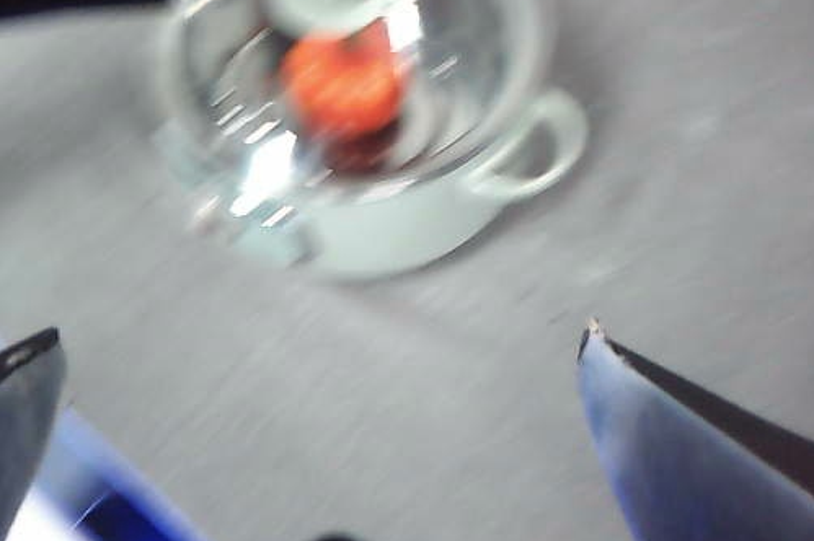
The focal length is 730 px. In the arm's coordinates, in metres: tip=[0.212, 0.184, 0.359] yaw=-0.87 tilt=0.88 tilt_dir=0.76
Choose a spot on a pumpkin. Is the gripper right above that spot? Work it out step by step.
Pumpkin: at (345, 83)
Where the gripper would land: (357, 536)
Gap right in the image: about -0.003 m
Gap up in the image: about 0.250 m
Image right, in the arm's axes = (cos(yaw), sin(yaw)) = (cos(-0.87), sin(-0.87)) = (0.645, -0.764)
Image up, in the arm's axes = (-sin(yaw), cos(yaw)) = (0.764, 0.645)
Move = gap right * image right + gap up * image up = -0.003 * (0.645, -0.764) + 0.250 * (0.764, 0.645) = (0.189, 0.164) m
Goal = tip + move = (0.212, 0.184) + (0.189, 0.164) = (0.401, 0.348) m
Length of the move = sqrt(0.189^2 + 0.164^2) = 0.250 m
Lined up (within 0.02 m)? 0.250 >= 0.02, so no
